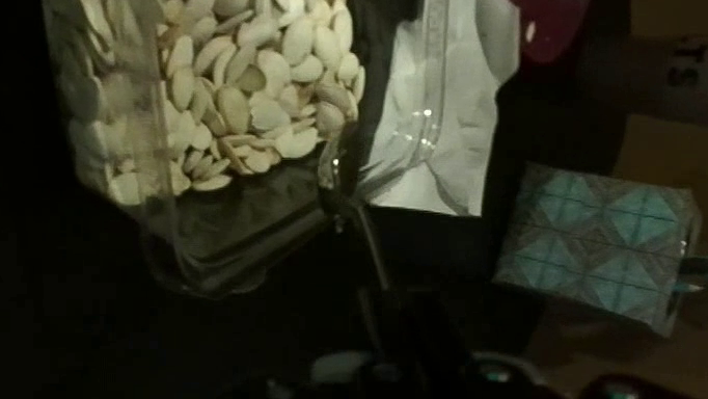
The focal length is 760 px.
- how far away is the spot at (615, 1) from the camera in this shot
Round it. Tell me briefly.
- The spot at (615, 1) sits about 79 cm away.
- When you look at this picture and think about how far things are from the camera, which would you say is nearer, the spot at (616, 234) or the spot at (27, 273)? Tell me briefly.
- The spot at (27, 273) is nearer.
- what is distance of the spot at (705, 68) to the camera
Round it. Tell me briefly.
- It's roughly 69 cm from the lens.
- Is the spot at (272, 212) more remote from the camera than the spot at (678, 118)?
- No
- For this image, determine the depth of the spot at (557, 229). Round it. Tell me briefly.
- The spot at (557, 229) sits about 65 cm away.
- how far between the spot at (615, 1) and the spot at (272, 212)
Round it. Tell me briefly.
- The distance is about 59 cm.
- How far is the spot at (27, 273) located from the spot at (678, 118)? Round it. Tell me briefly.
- Estimated: 61 cm.
